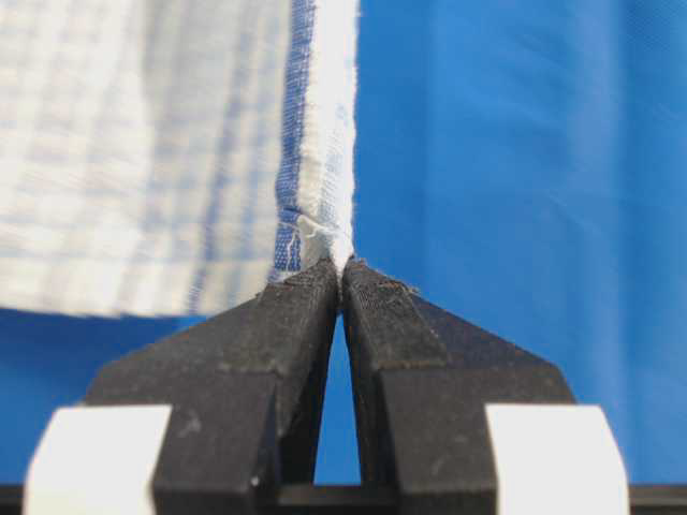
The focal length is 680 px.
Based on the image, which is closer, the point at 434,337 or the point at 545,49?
the point at 434,337

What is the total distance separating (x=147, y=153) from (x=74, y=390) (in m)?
0.088

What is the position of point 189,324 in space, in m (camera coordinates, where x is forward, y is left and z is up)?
(0.235, 0.049, -0.025)

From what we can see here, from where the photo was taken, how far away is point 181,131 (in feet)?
0.836

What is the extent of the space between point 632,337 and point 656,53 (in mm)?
111

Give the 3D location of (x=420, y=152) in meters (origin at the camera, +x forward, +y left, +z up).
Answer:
(0.251, -0.033, 0.037)

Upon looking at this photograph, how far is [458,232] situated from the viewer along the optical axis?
243mm

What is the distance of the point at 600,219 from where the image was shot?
0.243 metres

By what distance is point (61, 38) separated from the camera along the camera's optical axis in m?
0.265

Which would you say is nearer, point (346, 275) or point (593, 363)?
point (346, 275)

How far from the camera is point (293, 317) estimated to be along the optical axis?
0.110 metres

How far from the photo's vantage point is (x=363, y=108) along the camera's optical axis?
0.256 m

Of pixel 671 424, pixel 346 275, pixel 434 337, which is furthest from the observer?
pixel 671 424

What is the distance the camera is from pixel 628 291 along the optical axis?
0.772 feet

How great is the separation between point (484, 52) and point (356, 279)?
0.155 metres

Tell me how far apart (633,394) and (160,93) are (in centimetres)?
20.0

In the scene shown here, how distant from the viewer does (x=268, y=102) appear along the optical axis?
0.840 ft

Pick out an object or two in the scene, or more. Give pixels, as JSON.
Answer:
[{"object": "hem", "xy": [327, 162]}]
